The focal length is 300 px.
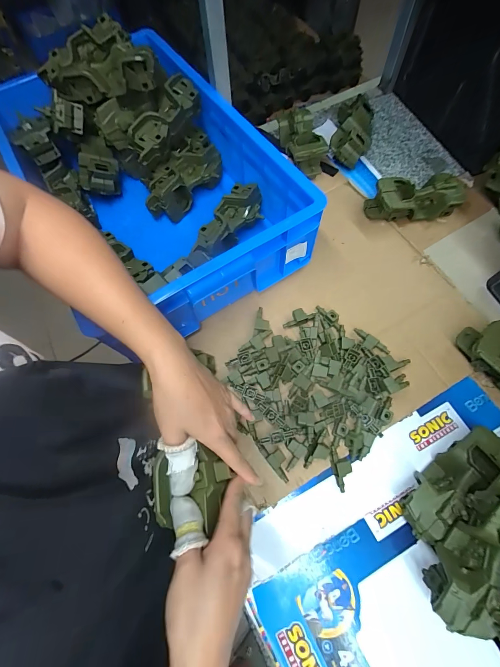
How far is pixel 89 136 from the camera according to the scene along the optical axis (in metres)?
0.634

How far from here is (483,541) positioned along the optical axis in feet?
1.149

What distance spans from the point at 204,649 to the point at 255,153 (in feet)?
2.080

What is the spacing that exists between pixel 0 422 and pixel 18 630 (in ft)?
0.302

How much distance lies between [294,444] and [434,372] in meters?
0.271

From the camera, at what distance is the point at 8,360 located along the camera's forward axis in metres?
0.168

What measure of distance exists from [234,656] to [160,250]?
46.84 inches

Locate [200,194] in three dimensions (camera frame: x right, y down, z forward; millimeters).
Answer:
(-110, -307, 654)

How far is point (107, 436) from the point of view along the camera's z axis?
232mm

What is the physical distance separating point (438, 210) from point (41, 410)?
2.313 feet

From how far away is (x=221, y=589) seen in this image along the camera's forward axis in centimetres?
21.2

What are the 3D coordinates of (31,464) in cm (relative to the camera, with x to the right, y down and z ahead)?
(-12.0, 7.2, 16.4)

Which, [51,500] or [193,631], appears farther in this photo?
[193,631]

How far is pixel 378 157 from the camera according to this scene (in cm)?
69.2

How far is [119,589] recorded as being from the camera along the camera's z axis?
200mm

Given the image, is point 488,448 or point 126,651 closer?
point 126,651

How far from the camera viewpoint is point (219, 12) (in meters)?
0.546

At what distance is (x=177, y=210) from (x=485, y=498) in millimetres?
680

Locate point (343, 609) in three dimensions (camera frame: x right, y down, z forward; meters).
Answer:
(0.126, 0.370, 0.399)

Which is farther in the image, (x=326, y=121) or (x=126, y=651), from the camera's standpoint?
(x=326, y=121)

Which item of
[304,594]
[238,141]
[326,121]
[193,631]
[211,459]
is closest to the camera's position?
[193,631]

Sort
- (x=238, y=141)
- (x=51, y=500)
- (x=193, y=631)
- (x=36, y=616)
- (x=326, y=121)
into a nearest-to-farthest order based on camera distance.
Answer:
(x=36, y=616)
(x=51, y=500)
(x=193, y=631)
(x=238, y=141)
(x=326, y=121)

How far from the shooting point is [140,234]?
30.38 inches
